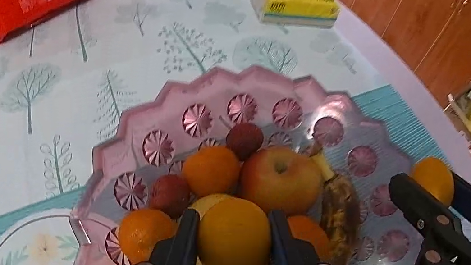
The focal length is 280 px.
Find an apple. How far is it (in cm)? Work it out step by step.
Position in the image: (281, 179)
Edges: (240, 173), (323, 187)
Span in the image = √((323 - 240)² + (187 - 173)²) = 84 px
Actual span ≈ 6.5 cm
Depth = focal length · actual span / span in the image = 280 · 6.5 / 84 = 21.7 cm
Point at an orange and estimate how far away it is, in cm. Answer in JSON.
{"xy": [233, 237], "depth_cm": 9.5}
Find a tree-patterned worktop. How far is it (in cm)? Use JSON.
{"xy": [19, 94], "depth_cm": 28.3}
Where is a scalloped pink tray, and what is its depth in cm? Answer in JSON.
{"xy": [140, 117], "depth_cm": 20.6}
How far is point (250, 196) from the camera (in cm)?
20.1
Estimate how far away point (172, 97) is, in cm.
22.1
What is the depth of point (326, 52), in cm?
39.0
